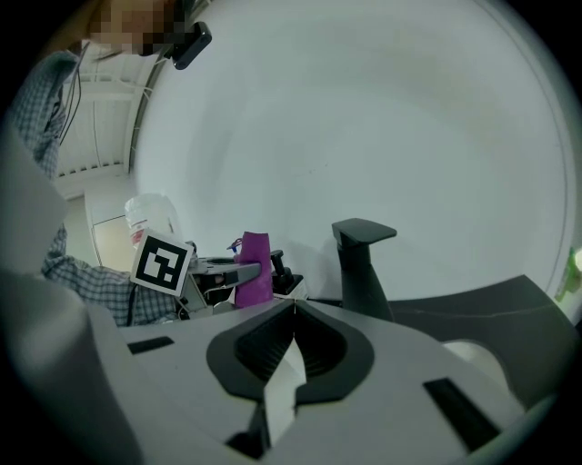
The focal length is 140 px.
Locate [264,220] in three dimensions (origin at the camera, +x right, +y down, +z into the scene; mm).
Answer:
(-69, -28, 326)

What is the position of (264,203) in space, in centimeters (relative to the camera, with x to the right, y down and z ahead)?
(-6.7, -6.5, 31.3)

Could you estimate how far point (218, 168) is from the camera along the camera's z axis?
14.01 inches

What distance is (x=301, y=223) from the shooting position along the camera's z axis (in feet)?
0.931

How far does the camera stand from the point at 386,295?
0.235 meters

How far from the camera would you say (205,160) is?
1.236 feet

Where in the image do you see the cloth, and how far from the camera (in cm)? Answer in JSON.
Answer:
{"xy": [255, 283], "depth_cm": 24.4}

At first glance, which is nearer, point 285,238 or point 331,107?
point 331,107

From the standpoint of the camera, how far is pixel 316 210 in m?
0.261

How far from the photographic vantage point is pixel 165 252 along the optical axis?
0.124m

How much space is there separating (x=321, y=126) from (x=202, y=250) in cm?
61.4

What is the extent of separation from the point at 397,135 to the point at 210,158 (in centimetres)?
47.6

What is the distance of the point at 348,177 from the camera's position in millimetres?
216

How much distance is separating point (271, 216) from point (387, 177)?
0.244 m

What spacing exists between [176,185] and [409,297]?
922 mm

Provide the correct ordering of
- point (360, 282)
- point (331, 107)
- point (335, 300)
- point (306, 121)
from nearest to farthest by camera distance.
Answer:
1. point (360, 282)
2. point (331, 107)
3. point (306, 121)
4. point (335, 300)

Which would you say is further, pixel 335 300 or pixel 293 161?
pixel 335 300

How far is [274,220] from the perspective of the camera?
313 mm
